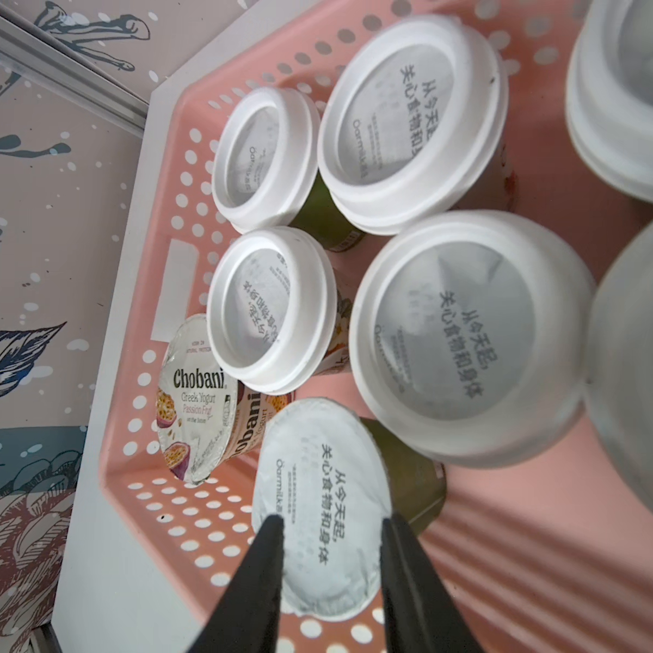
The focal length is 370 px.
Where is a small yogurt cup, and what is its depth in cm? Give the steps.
Pixel: (279, 297)
Edge pixels: (273, 394), (286, 227)
Apparent span = sqrt((286 - 273)**2 + (394 - 227)**2) = 168 px
Physical span ~ 6.9 cm
Depth = focal length * physical span / apparent span = 370 * 6.9 / 168 = 15.2 cm
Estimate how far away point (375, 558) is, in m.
0.093
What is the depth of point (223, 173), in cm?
19.7
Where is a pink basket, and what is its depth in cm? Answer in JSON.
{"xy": [188, 522], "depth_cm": 19.5}
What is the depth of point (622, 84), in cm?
8.9
